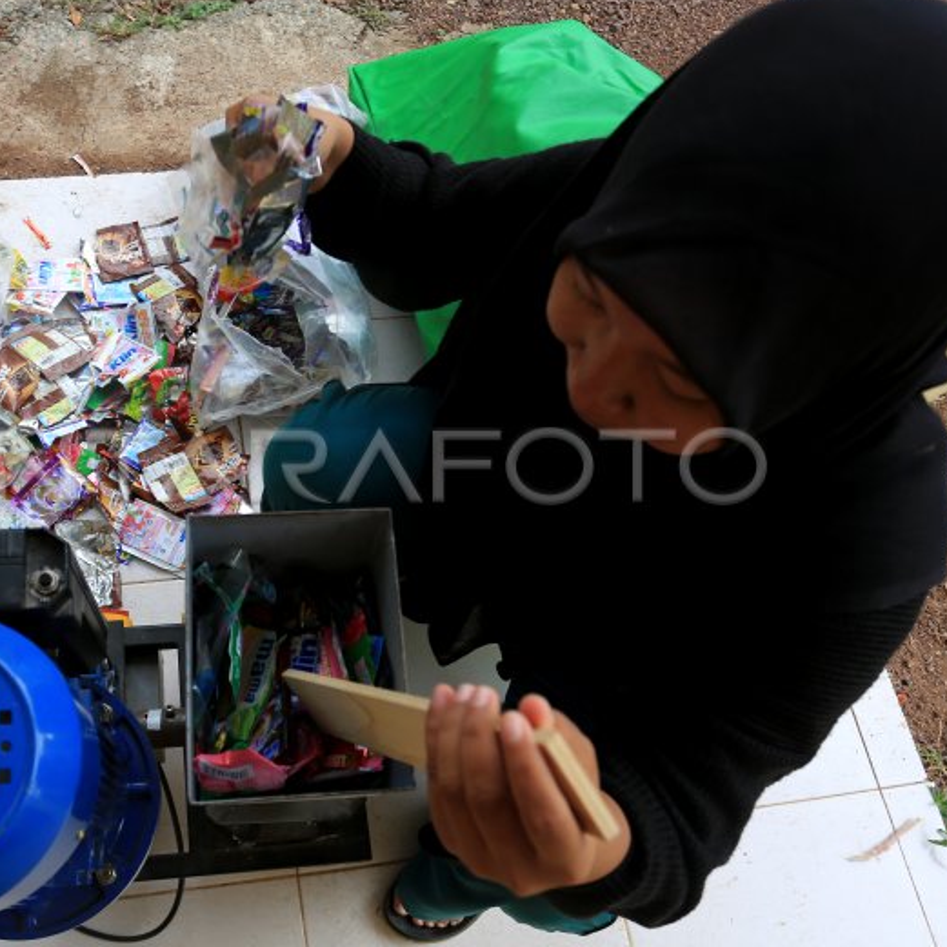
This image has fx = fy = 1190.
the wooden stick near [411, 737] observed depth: 67.8 cm
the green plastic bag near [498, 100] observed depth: 124.5 cm
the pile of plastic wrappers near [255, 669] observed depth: 95.4 cm
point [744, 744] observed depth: 68.3 cm
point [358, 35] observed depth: 160.8 cm
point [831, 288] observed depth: 54.7 cm
